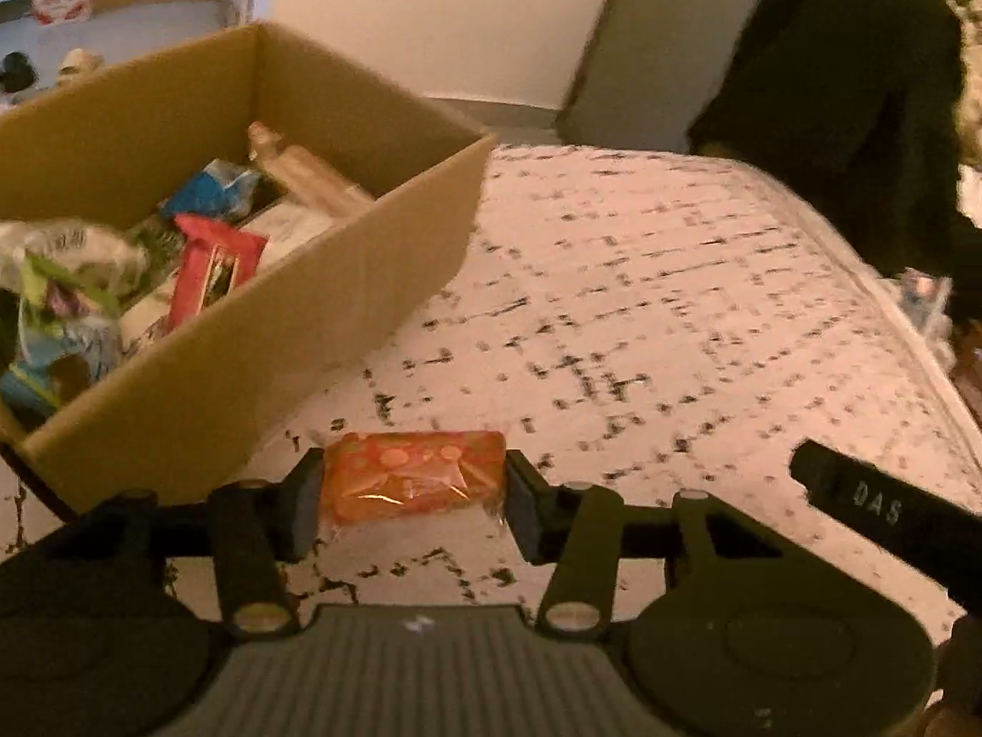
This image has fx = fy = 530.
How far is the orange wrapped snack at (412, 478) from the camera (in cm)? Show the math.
True span ≈ 2.2 cm
Endpoints: (412, 431), (413, 514)
Apparent span = √((413 - 412)² + (514 - 431)²) = 83 px
Distance from the camera = focal length × true span / apparent span = 530 × 2.2 / 83 = 14.0 cm
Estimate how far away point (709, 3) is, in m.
0.97
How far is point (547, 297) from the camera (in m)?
0.29
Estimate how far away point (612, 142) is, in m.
1.38
